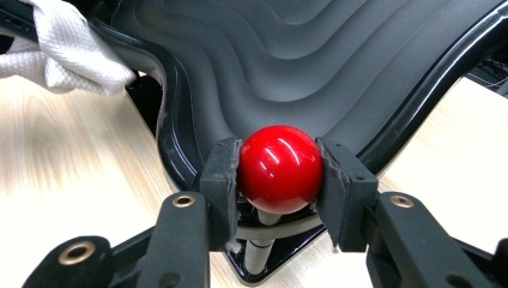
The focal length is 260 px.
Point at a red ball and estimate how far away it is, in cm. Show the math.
Location: (280, 162)
Opposite edges: (275, 212), (285, 126)
Size in the image = sqrt((285 - 275)^2 + (212 - 126)^2) = 87 px
Real size ≈ 3.1 cm
Depth = focal length * real size / size in the image = 260 * 3.1 / 87 = 9.3 cm
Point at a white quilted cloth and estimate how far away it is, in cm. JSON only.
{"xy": [73, 61], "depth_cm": 18.1}
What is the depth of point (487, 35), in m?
0.13
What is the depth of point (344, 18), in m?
0.16
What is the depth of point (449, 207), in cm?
24.7
